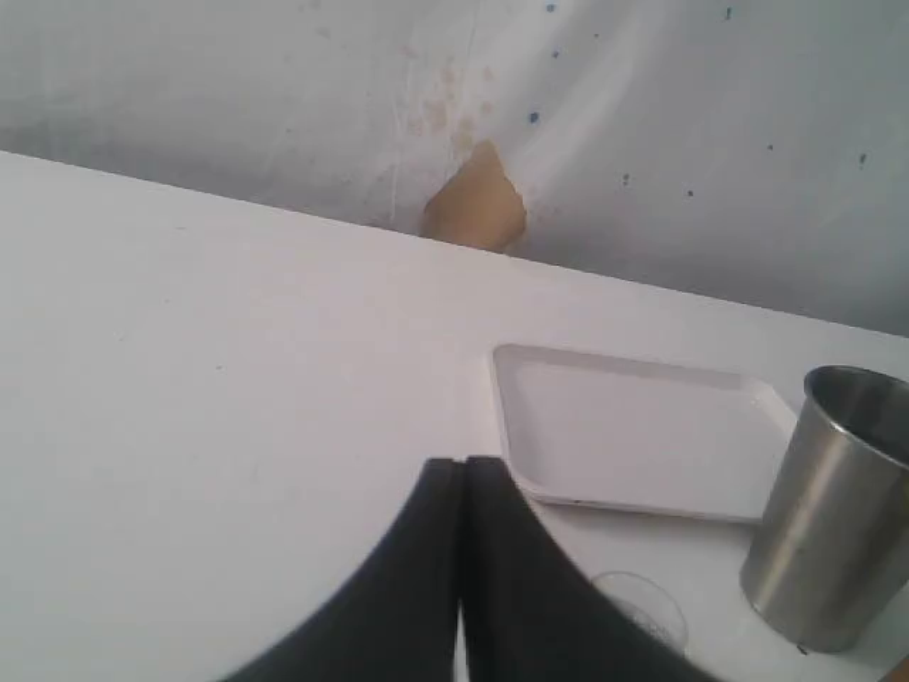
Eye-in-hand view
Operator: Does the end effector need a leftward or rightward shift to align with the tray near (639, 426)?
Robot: Confirmed: right.
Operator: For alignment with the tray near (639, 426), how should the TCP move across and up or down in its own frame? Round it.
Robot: In gripper coordinates, pointing the fingers straight at the tray near (639, 426) calls for a shift of 0.13 m to the right and 0.18 m down.
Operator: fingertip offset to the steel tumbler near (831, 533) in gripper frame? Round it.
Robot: 0.17 m to the right, 0.14 m down and 0.17 m forward to reach the steel tumbler near (831, 533).
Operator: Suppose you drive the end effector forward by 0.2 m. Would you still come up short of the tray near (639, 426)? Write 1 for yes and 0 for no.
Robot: 1
